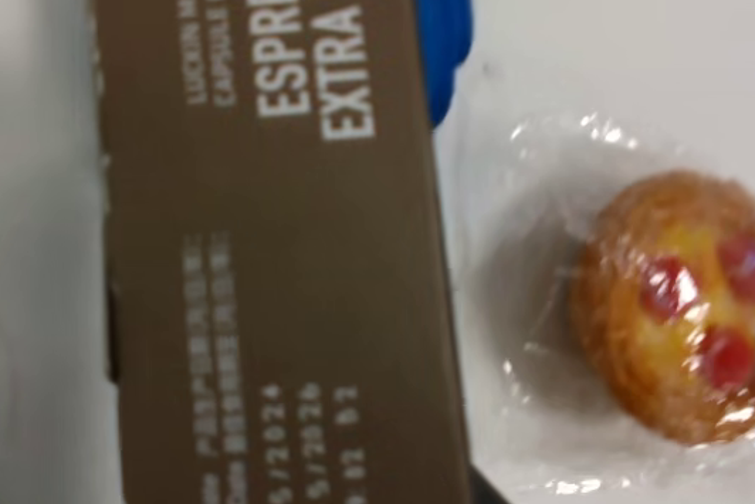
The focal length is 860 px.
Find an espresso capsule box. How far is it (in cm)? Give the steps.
Position in the image: (274, 305)
Edge pixels: (107, 295), (447, 286)
Size in the image = sqrt((447 - 107)^2 + (295 - 286)^2) = 340 px
Physical size ≈ 3.1 cm
Distance = focal length * physical size / size in the image = 860 * 3.1 / 340 = 7.8 cm
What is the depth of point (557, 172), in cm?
21.7
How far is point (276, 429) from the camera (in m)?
0.077
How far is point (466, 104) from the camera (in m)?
0.209
